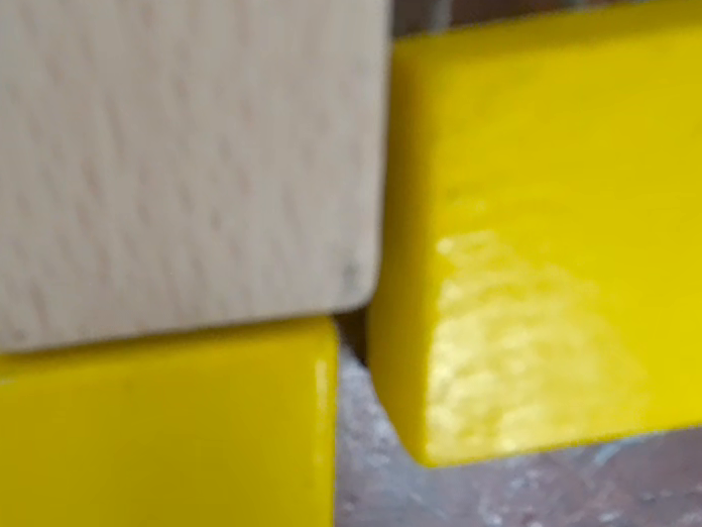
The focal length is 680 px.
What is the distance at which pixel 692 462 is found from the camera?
8.6cm

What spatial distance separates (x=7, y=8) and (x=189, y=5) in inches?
0.40

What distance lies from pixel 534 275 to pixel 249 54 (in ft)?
0.082

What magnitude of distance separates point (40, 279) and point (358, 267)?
22 mm

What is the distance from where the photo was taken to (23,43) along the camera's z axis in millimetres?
38

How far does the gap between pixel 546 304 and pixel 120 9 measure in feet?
0.115

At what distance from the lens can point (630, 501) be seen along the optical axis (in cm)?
8.6

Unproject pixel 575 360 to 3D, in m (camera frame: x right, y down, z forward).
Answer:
(0.016, 0.007, 0.057)

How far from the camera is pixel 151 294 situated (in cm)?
4.5

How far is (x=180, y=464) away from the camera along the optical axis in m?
0.051

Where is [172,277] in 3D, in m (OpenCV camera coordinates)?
(-0.012, 0.001, 0.045)

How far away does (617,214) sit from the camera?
54mm

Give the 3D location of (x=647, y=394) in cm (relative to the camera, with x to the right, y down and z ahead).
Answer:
(2.3, 1.0, 6.0)

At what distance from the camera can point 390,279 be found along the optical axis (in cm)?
5.5

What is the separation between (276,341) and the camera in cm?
5.0

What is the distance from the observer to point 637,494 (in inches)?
3.39

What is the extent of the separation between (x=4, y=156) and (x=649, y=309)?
0.047 meters
